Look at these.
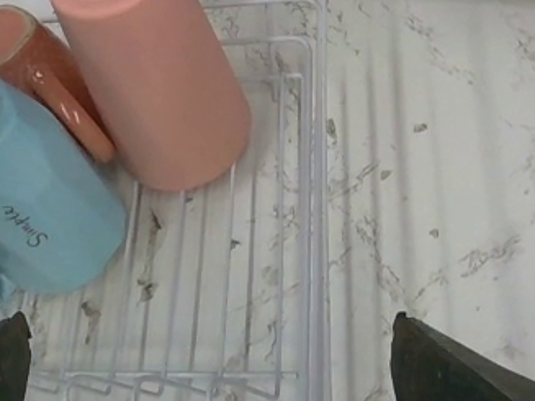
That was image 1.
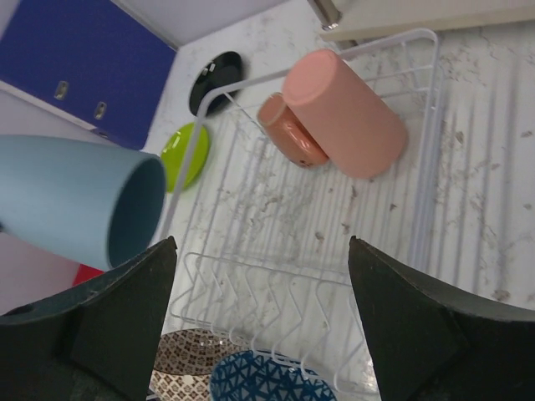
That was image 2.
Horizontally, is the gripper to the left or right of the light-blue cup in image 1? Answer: right
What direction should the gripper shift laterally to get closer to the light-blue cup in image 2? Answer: left
